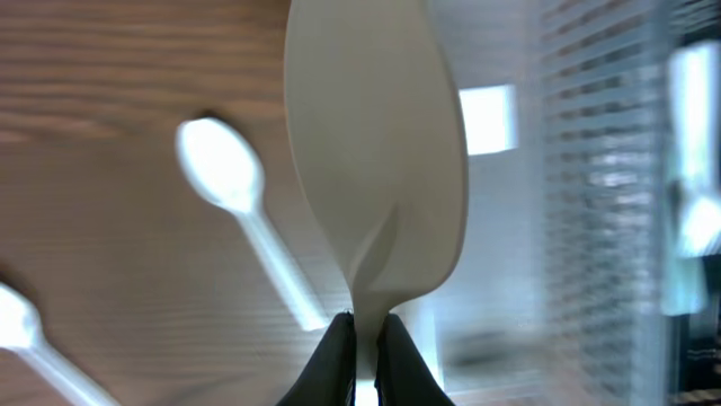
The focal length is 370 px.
What depth would a depth sensor at the camera report for pixel [208, 309]? A rough figure will do.
Answer: 0.27 m
How far into the scene is pixel [19, 67], counting from the camera? A rough figure will do.
Answer: 0.23 m
What is the distance between the camera and pixel [236, 65]? A rough figure will do.
Answer: 0.25 m
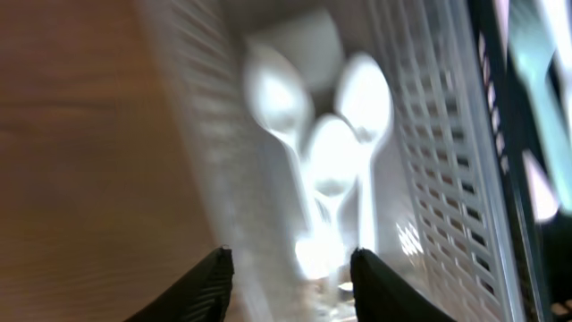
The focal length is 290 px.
What depth would a depth sensor at the camera report for pixel [157, 131]? A rough figure will do.
Answer: 0.22 m
How far into the scene is pixel [99, 146], counting from the camera? A rough figure will do.
Answer: 0.23 m
What is the distance between the camera and pixel [370, 194]? A rough figure will do.
Answer: 0.22 m
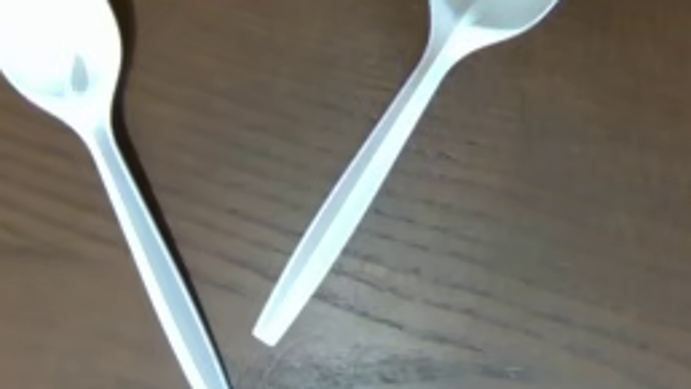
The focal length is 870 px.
What depth would a depth sensor at the camera report for pixel [512, 33]? A rough figure will do.
Answer: 0.23 m
How far into the scene is pixel [57, 116], counting from the camera? A rough figure will do.
Answer: 0.26 m
What is the distance between the camera and pixel [421, 307]? A rough figure will do.
Answer: 0.26 m
